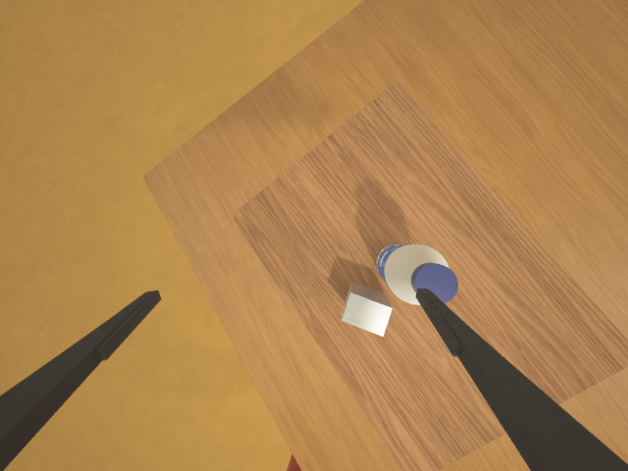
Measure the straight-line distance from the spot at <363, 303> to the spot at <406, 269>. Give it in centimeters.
9.2
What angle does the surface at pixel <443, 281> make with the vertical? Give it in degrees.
90
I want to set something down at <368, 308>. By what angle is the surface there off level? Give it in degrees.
0
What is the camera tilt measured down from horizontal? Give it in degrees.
79
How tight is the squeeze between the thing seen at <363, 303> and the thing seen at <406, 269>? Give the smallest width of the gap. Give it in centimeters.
1.8
